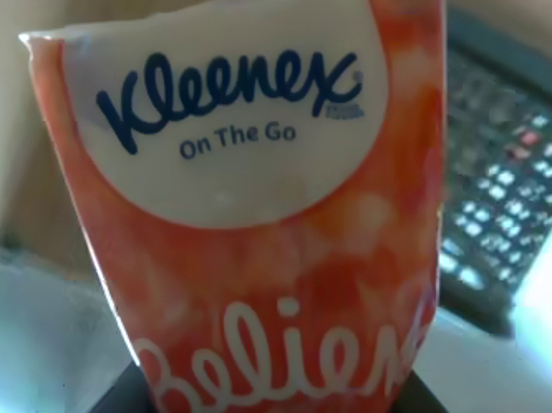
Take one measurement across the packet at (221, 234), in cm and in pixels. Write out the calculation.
Actual size ~ 4.6 cm
Endpoints: (93, 256), (441, 197)
Apparent size = sqrt((441 - 93)**2 + (256 - 197)**2) = 353 px
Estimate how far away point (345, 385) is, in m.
0.07
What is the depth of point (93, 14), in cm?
90.0
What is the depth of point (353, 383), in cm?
6.8
